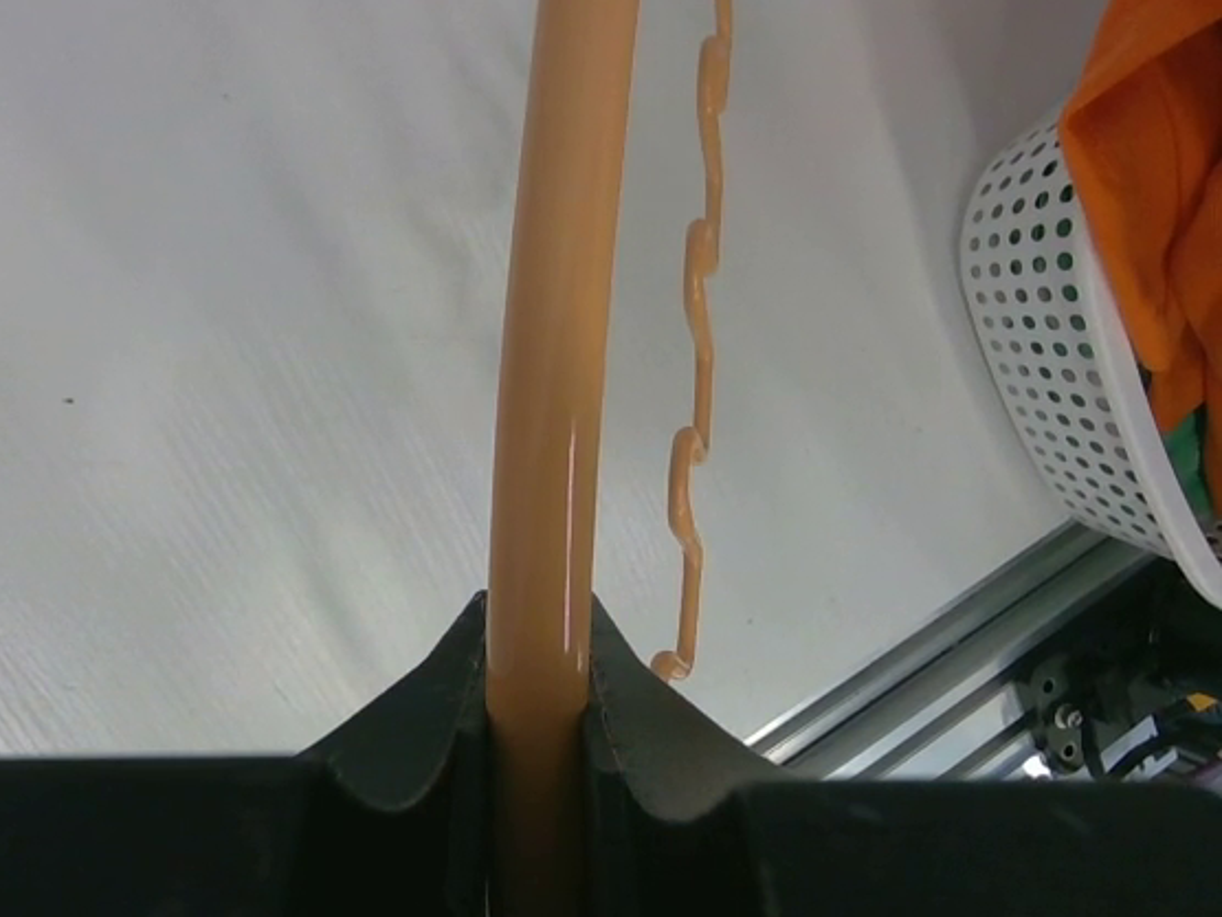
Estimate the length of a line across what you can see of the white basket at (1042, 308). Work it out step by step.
Actual size ≈ 17.2 cm
Edges: (990, 166), (1142, 545)
Size in the image = √((1142 − 990)² + (545 − 166)²) = 408 px
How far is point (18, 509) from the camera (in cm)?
27.1
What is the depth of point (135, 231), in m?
0.27
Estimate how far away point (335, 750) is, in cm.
8.2
